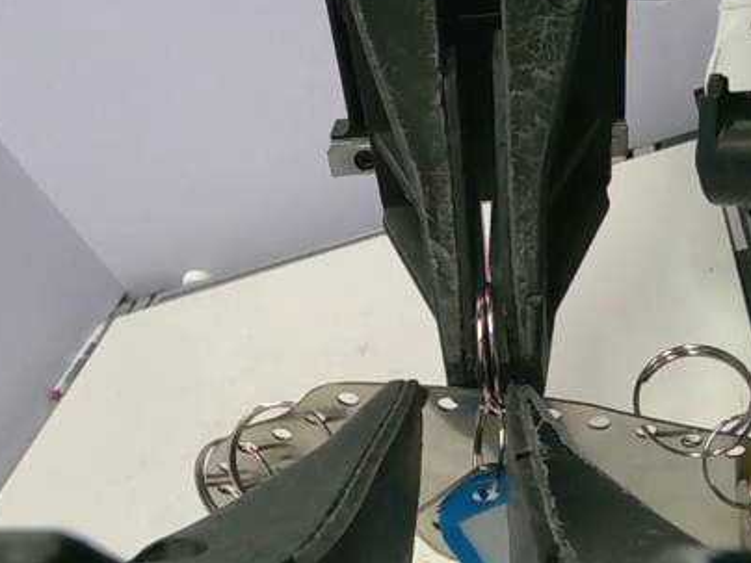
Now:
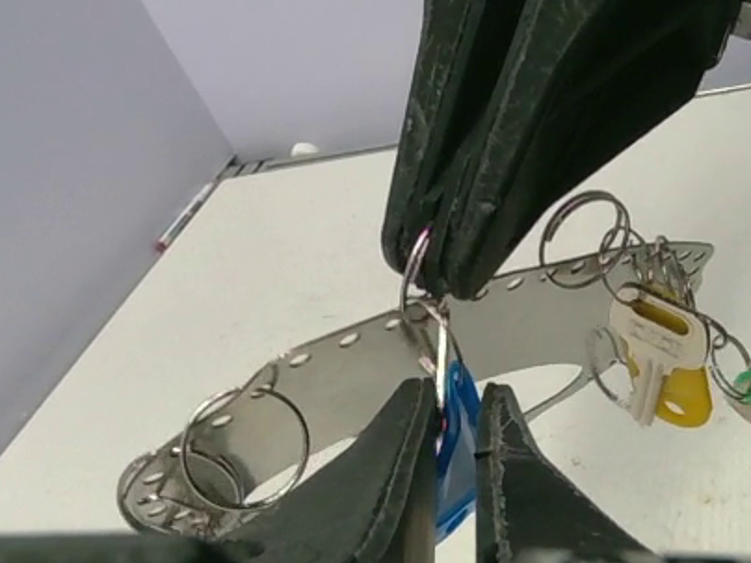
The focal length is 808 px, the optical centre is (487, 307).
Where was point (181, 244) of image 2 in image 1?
[79, 388]
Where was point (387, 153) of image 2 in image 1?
[278, 270]
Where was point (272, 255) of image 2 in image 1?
[174, 386]
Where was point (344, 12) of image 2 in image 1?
[219, 140]
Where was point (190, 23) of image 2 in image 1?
[66, 168]
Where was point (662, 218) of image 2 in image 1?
hidden
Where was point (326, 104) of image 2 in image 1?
[213, 230]
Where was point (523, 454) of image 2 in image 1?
on the gripper
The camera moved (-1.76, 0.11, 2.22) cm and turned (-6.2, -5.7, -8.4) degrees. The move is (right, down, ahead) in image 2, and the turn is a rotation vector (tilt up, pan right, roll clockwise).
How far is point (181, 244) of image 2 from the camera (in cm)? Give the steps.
In image 1: (79, 388)
Lens distortion: small
With the camera's turn undone = (79, 388) rotated by (6.2, 5.7, 8.4) degrees = (175, 247)
Shift in x = 175 - 181 = -6 px, too small to triangulate
Depth ≈ 88.1 cm
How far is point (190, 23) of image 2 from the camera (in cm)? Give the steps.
In image 1: (66, 168)
Lens distortion: small
With the camera's turn undone = (66, 168) rotated by (6.2, 5.7, 8.4) degrees = (183, 30)
Shift in x = 183 - 190 = -7 px, too small to triangulate
Depth ≈ 92.3 cm
